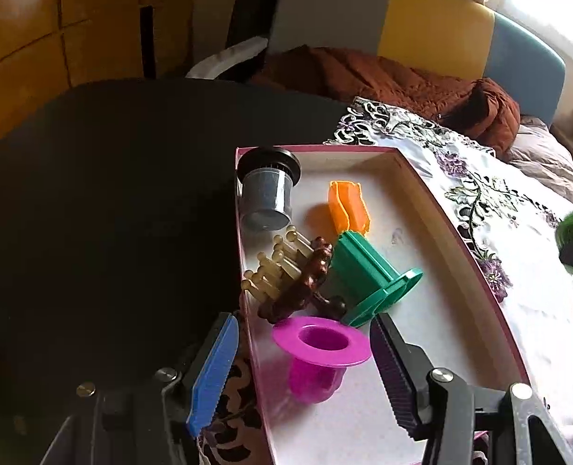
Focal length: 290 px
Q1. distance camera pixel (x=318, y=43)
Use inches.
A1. 32.3 in.

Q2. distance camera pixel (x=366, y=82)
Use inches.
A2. 24.9 in.

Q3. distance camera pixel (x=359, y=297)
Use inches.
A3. 7.4 in.

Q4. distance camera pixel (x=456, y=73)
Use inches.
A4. 29.1 in.

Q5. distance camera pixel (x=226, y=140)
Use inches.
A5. 13.7 in.

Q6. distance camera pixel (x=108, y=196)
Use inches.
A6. 10.7 in.

